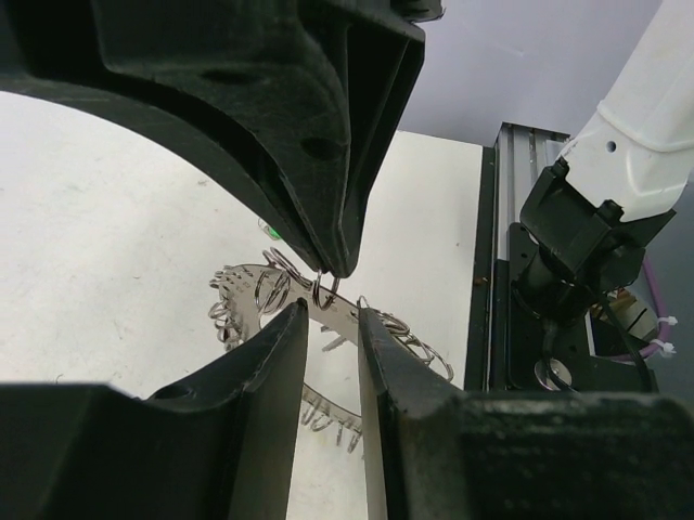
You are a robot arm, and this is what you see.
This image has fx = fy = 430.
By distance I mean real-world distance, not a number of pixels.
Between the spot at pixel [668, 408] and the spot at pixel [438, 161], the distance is 537mm.
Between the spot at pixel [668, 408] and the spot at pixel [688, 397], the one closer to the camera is the spot at pixel [668, 408].
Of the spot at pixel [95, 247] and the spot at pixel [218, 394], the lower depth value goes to the spot at pixel [218, 394].
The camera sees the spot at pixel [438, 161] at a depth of 544mm.
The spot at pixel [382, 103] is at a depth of 112mm.
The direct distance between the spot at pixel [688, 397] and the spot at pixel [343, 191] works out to 406mm.
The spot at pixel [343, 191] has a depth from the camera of 99mm.
